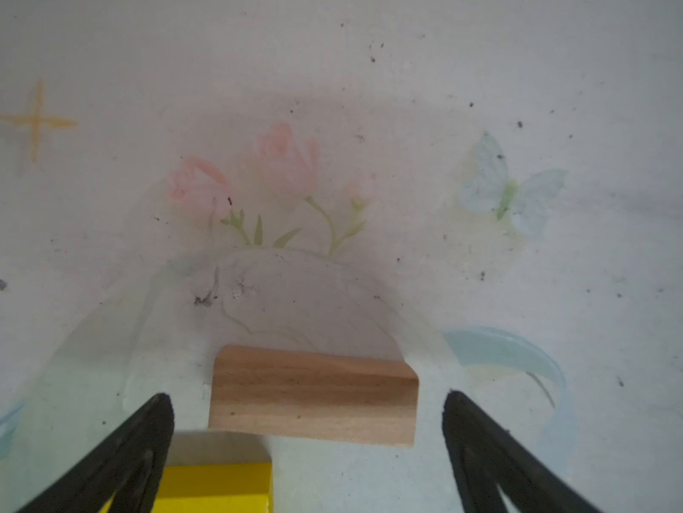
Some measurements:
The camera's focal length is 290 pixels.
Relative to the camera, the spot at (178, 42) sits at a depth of 108 mm.
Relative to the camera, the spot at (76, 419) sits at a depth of 106 mm.
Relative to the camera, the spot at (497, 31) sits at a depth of 127 mm.
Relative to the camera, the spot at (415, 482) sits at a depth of 127 mm.
